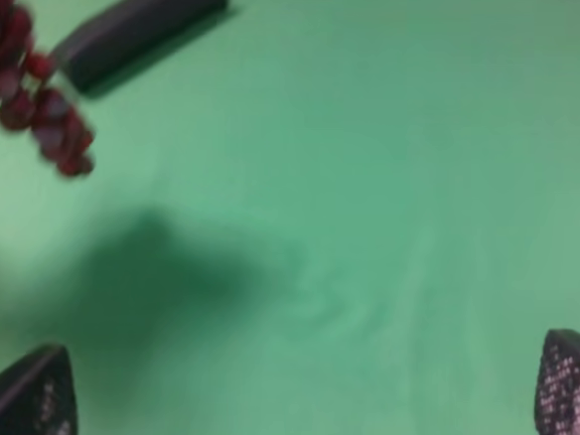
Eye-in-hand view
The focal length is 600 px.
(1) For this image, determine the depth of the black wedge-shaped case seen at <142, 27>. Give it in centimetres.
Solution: 53.4 centimetres.
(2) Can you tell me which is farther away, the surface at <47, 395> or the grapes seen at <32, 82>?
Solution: The grapes seen at <32, 82>.
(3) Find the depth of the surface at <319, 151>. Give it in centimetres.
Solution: 47.7 centimetres.
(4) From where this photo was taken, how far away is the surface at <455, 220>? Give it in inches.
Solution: 16.7 inches.
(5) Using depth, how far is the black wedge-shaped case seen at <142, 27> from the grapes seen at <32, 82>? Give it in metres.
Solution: 0.210 metres.
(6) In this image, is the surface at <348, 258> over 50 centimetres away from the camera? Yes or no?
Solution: No.
